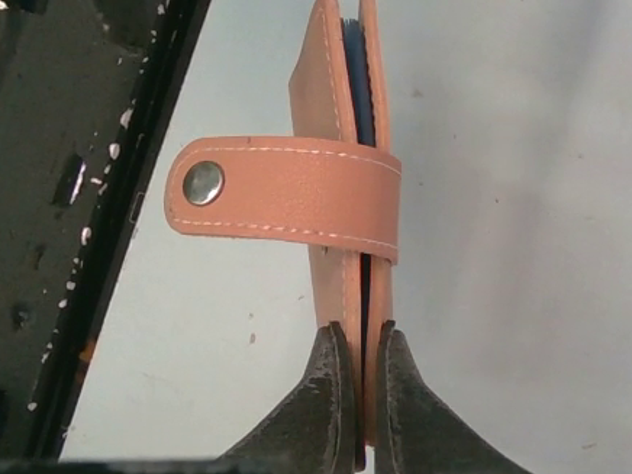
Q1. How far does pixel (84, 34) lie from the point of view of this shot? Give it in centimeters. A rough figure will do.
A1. Approx. 24 cm

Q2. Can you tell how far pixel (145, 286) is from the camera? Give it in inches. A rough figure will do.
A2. Approx. 10 in

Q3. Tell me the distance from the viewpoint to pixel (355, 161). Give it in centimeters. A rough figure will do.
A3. Approx. 13 cm

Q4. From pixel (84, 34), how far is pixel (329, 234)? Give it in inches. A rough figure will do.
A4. Approx. 7 in

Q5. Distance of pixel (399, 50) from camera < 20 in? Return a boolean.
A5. True

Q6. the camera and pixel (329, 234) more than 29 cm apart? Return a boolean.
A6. False

